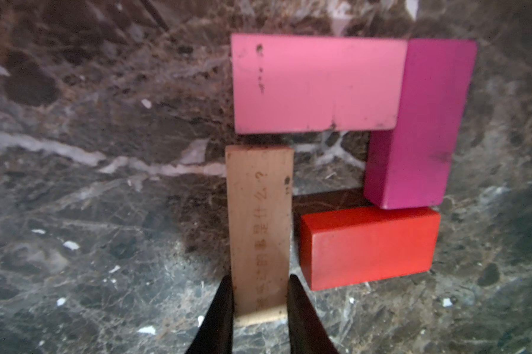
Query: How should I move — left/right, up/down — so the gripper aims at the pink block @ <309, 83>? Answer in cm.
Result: right by 1.7 centimeters, up by 8.3 centimeters
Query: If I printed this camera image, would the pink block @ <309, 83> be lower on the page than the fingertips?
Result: no
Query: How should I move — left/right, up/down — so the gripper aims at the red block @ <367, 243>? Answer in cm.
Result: right by 4.7 centimeters, up by 2.2 centimeters
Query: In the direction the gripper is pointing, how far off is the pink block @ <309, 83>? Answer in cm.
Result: 1.1 centimeters
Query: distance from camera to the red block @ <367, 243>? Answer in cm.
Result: 8.8 centimeters
